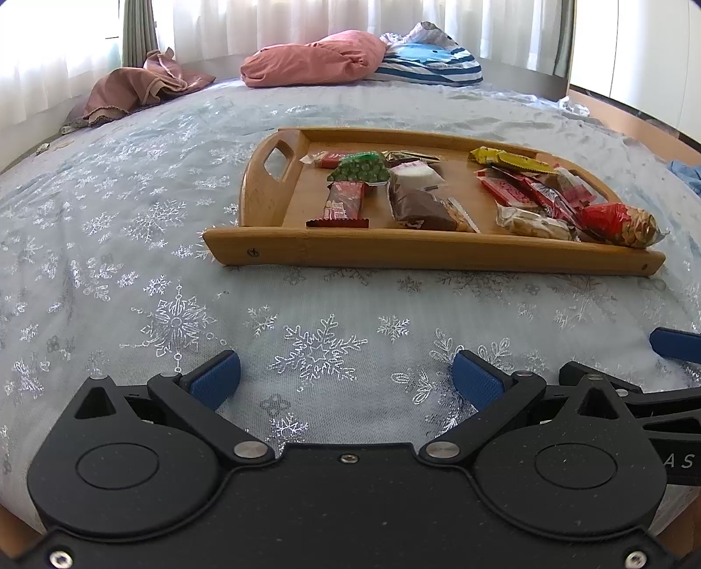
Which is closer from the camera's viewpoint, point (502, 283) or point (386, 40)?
point (502, 283)

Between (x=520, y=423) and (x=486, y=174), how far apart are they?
294 millimetres

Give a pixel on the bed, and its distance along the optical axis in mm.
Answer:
(132, 245), 212 mm

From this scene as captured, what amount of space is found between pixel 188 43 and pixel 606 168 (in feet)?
6.107

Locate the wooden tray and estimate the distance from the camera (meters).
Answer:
(438, 254), 0.194 meters

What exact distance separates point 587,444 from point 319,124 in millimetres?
508

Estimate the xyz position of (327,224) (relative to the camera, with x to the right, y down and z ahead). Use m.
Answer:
(-0.013, -0.031, 0.196)

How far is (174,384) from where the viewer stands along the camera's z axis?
0.082 meters

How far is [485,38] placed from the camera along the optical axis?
125.0 centimetres

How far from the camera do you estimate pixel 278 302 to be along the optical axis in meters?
0.177

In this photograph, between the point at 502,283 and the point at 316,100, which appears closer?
the point at 502,283

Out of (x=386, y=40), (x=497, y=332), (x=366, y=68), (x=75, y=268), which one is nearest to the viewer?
(x=497, y=332)

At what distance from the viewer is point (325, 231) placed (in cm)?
18.8

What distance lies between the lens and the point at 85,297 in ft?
0.542

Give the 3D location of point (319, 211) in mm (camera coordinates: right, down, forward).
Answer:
(-23, -49, 247)

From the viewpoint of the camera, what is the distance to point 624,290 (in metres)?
0.189

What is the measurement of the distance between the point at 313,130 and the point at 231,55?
1451mm

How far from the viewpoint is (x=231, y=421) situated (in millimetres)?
121

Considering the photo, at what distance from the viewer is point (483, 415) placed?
69mm
